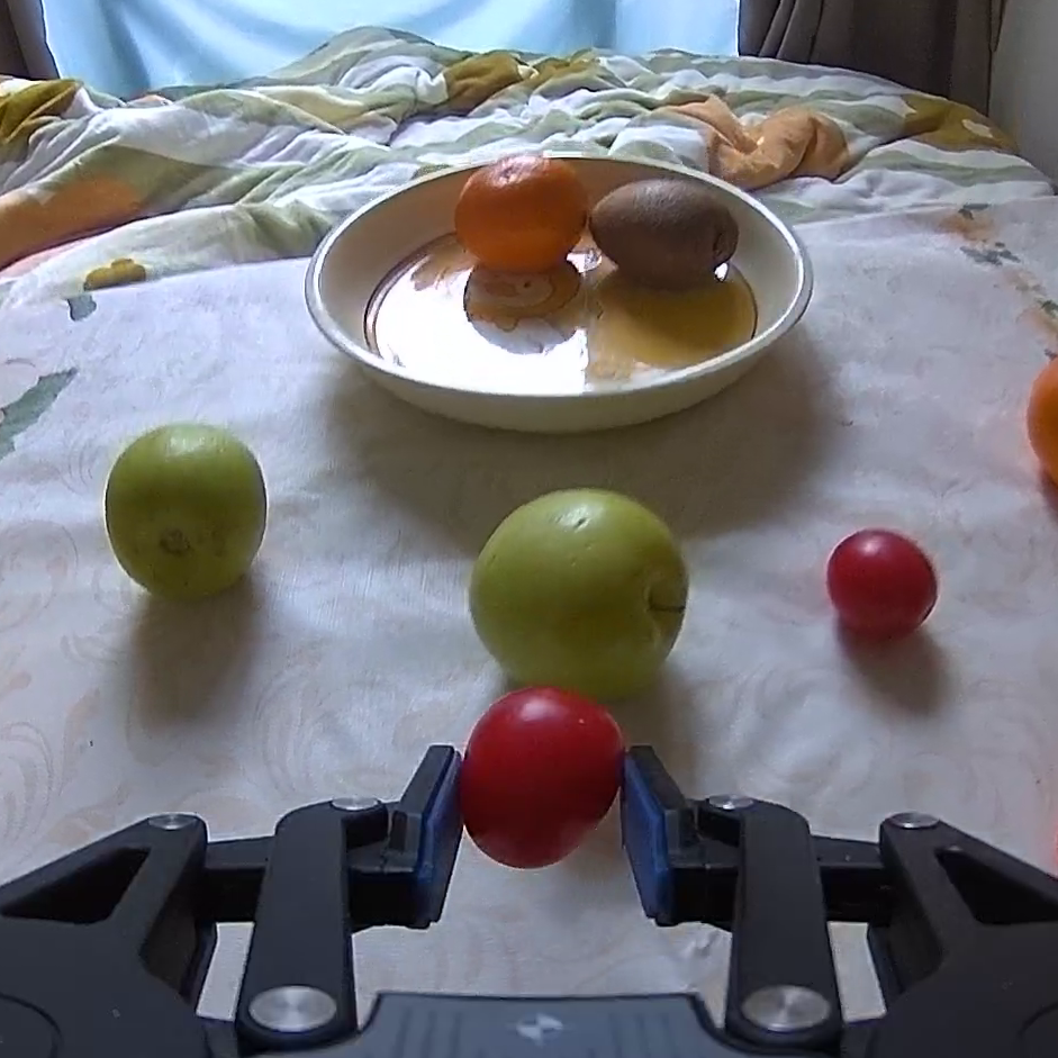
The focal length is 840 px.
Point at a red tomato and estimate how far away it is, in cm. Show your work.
Location: (540, 777)
Edge pixels: (522, 868), (558, 689)
Size in pixels = √((558 − 522)² + (868 − 689)²) = 183 px
Real size ≈ 3.0 cm
Distance from the camera = focal length × real size ÷ size in pixels = 840 × 3.0 ÷ 183 = 13.8 cm
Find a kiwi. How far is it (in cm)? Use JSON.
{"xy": [667, 232], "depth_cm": 30.5}
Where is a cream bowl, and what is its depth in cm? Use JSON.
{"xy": [785, 294], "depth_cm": 29.2}
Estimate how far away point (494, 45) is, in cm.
130.0
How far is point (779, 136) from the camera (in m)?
0.819
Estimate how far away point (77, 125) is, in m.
0.777
